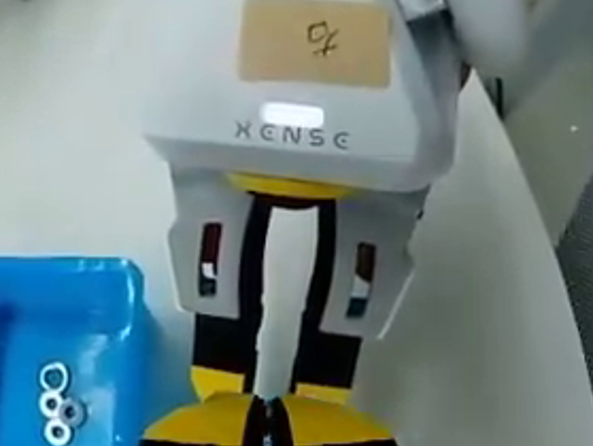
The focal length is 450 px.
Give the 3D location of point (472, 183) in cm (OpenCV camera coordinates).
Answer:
(12.4, -2.6, 29.9)

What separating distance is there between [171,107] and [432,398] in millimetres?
208

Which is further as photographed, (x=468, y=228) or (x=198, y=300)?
(x=468, y=228)

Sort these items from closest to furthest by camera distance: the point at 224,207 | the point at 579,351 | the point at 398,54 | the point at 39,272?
the point at 398,54 → the point at 224,207 → the point at 39,272 → the point at 579,351

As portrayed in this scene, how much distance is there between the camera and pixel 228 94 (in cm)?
7.3

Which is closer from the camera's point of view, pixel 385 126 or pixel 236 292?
pixel 385 126

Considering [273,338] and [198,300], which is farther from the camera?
[273,338]

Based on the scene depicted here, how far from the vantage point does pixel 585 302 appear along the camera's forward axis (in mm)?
282

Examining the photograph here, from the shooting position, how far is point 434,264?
264 mm

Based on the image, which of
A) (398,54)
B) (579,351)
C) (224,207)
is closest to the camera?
(398,54)

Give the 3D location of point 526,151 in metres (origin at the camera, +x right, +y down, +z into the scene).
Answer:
(0.200, -0.058, 0.350)

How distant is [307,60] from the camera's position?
7.2cm

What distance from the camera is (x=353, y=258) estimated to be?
0.148m

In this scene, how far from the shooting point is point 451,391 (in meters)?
0.222

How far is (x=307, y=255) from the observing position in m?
0.265

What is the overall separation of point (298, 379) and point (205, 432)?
74 mm

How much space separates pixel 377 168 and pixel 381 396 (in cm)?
17.9

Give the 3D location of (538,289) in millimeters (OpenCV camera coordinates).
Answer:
(155, 44, 256)

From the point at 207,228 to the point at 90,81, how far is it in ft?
0.886

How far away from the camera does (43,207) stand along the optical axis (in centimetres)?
27.3

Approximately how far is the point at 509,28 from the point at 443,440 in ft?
0.676

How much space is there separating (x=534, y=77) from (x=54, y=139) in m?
0.397

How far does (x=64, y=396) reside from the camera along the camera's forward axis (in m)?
0.206
